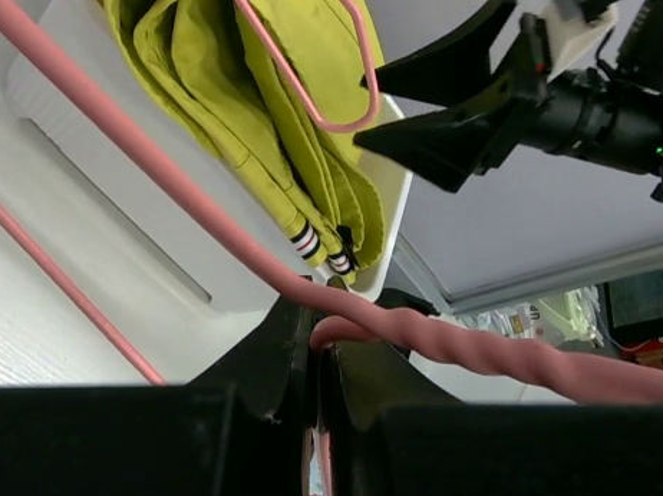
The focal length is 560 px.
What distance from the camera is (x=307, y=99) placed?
0.376m

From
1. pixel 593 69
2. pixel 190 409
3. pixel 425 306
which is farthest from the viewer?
pixel 425 306

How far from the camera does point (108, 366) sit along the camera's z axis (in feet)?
1.467

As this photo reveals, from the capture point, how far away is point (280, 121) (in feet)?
1.282

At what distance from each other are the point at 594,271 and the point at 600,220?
0.085 metres

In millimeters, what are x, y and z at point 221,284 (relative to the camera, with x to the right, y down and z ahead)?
(-99, 32, 503)

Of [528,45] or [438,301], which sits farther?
[438,301]

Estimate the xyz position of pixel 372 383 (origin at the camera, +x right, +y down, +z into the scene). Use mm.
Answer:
(6, 19, 82)

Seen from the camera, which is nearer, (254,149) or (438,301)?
(254,149)

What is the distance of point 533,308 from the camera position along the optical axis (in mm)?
957

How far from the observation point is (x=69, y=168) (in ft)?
1.528

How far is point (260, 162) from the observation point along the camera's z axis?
37.1 cm

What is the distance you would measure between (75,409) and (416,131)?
0.350 metres

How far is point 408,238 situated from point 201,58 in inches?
22.84

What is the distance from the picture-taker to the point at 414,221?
2.821 feet

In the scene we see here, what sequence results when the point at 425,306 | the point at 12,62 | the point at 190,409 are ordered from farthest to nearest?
the point at 425,306 → the point at 12,62 → the point at 190,409

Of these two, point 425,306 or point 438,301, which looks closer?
point 425,306

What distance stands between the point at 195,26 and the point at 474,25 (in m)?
0.188

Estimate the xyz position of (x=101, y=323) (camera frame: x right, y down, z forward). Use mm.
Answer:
(-186, 61, 450)

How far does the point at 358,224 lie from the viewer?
0.450 meters

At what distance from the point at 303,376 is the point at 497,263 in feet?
2.742

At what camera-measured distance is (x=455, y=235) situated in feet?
2.829

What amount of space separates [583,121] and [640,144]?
0.045 metres
